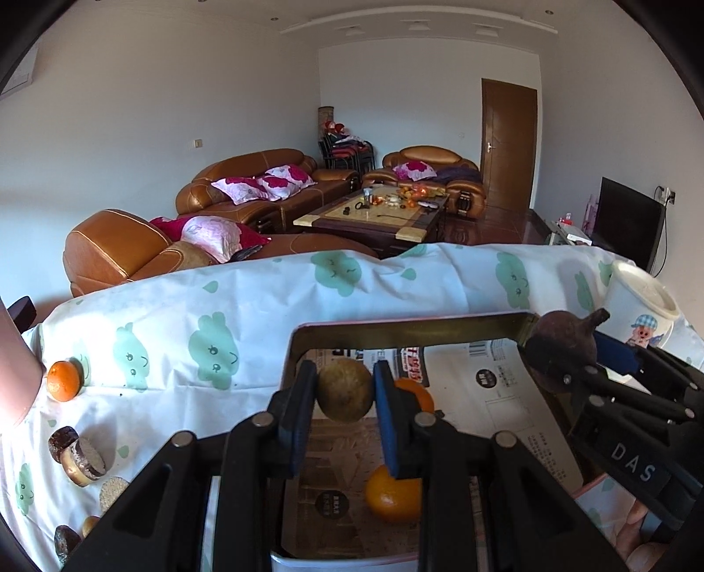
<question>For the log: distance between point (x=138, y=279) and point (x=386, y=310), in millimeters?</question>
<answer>943 millimeters</answer>
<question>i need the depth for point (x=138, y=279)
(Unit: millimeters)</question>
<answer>751 millimeters</answer>
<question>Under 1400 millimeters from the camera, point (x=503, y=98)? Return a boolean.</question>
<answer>false</answer>
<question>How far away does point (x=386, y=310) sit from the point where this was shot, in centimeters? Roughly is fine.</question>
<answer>21 centimeters</answer>
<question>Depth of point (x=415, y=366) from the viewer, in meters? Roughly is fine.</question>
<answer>0.20 meters</answer>
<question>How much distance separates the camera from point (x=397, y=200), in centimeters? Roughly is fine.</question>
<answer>187 centimeters</answer>
